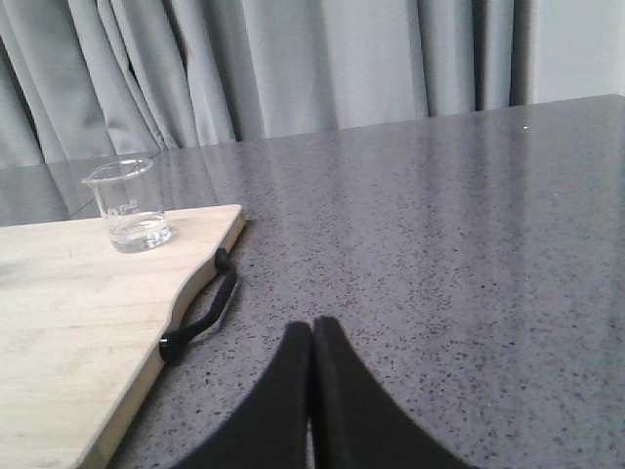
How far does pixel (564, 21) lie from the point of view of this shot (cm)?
roughly 65.2 cm
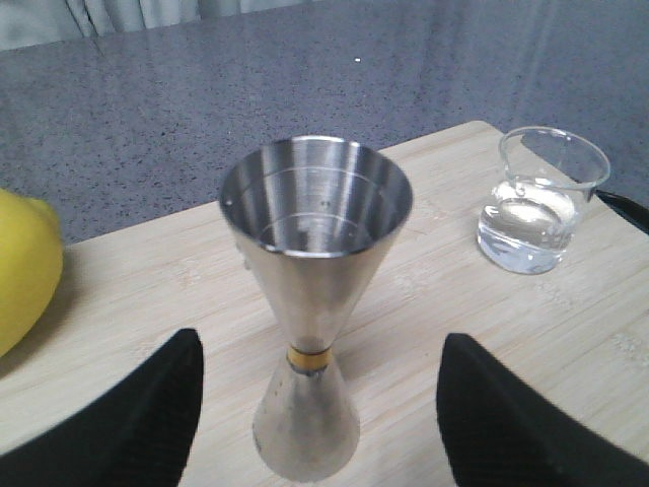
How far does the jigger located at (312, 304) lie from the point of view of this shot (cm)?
roughly 11.7 cm
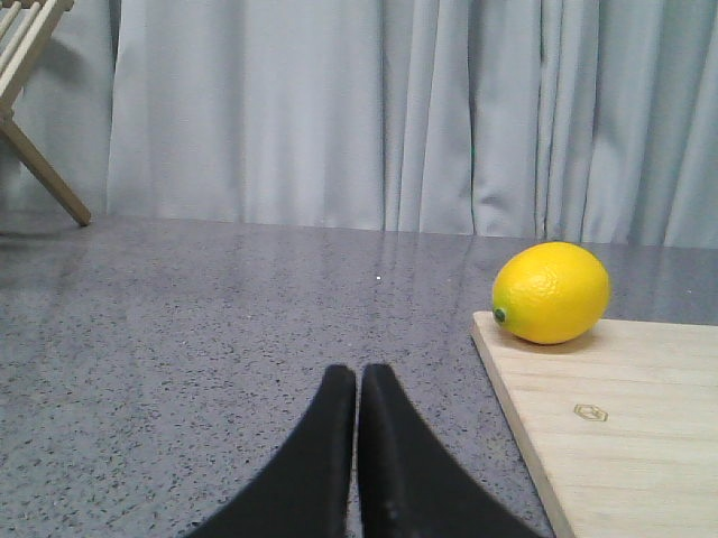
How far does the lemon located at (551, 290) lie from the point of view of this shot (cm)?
roughly 35.0 cm
